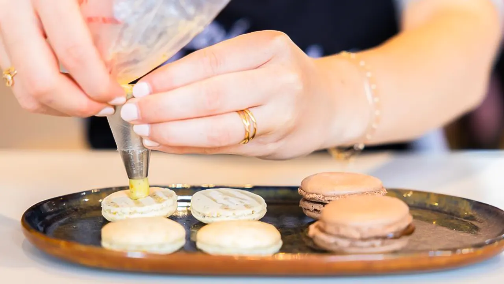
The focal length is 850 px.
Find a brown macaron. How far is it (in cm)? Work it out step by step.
Pixel: (363, 225)
Edge pixels: (309, 229), (412, 221)
Span in the image = √((412 − 309)² + (229 − 221)²) = 103 px
True span ≈ 4.9 cm
Distance from the camera = focal length × true span ÷ span in the image = 850 × 4.9 ÷ 103 = 40.4 cm
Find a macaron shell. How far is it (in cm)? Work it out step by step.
Pixel: (354, 243)
Edge pixels: (308, 234), (405, 245)
Span in the image = √((405 − 308)² + (245 − 234)²) = 98 px
True span ≈ 4.6 cm
Distance from the camera = focal length × true span ÷ span in the image = 850 × 4.6 ÷ 98 = 39.9 cm
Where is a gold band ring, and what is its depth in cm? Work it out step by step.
Pixel: (248, 125)
Edge pixels: (246, 109), (250, 141)
Span in the image = √((250 − 246)² + (141 − 109)²) = 32 px
True span ≈ 1.7 cm
Distance from the camera = focal length × true span ÷ span in the image = 850 × 1.7 ÷ 32 = 45.2 cm
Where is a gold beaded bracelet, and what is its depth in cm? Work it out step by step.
Pixel: (373, 110)
Edge pixels: (355, 154), (365, 62)
Span in the image = √((365 − 355)² + (154 − 62)²) = 93 px
True span ≈ 6.3 cm
Distance from the camera = focal length × true span ÷ span in the image = 850 × 6.3 ÷ 93 = 57.6 cm
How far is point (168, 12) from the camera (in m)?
0.413
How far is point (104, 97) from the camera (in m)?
0.419
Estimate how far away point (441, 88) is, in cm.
63.9
